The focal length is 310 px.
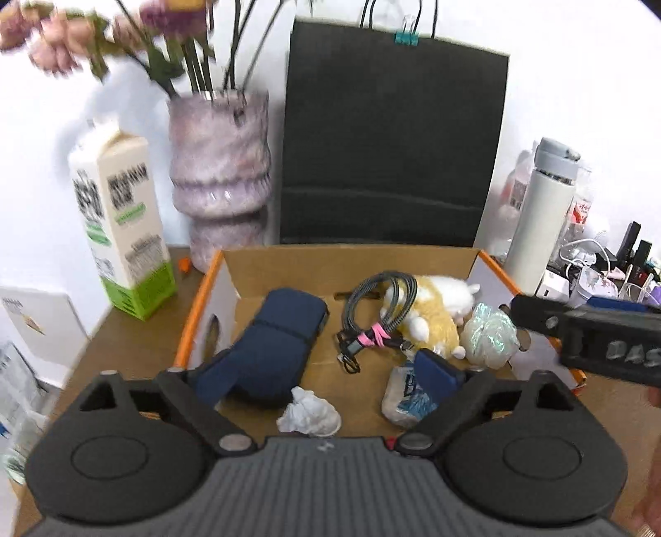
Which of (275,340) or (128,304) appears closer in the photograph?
(275,340)

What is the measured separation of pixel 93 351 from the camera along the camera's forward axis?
0.885 ft

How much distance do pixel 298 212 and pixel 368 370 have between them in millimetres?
193

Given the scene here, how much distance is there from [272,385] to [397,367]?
4.64 inches

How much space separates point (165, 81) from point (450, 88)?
0.315m

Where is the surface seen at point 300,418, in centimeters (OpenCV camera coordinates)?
(-2.1, 10.5, 21.2)

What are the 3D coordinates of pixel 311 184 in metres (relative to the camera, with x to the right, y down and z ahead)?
(-0.019, -0.104, 0.338)

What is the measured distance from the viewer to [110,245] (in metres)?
0.261

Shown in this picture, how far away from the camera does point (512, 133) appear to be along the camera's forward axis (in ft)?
1.289

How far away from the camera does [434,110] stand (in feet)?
0.959

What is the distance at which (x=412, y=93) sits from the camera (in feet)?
0.938

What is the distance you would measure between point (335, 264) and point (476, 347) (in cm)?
17.9

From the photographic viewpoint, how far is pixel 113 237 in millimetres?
255

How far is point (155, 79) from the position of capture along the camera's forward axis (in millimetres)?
244

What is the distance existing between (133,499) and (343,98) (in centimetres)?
34.6

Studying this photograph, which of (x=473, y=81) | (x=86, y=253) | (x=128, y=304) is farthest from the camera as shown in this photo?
(x=86, y=253)

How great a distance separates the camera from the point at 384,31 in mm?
254

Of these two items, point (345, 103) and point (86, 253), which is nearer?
point (345, 103)

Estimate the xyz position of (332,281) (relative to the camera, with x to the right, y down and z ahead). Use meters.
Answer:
(0.005, 0.006, 0.366)

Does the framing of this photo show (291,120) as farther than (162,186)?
No

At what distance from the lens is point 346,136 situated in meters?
0.312

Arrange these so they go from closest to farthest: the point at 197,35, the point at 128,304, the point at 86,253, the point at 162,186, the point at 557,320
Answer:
the point at 557,320, the point at 197,35, the point at 128,304, the point at 162,186, the point at 86,253

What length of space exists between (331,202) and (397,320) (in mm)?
156
